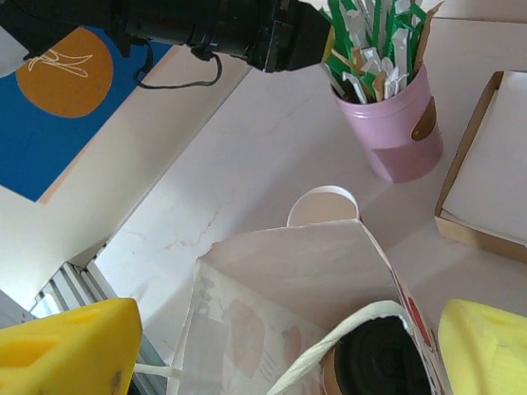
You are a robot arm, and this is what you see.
Using top-left origin pixel coordinates, which of the open kraft takeout coffee cup at (323, 208) or the black lid at (386, 374) has the minimum vertical coordinate?
the open kraft takeout coffee cup
If a waterline drawn on the image rose steadily from its bottom edge, which of the black lid at (386, 374) or the open kraft takeout coffee cup at (323, 208) would it reach first?
the black lid
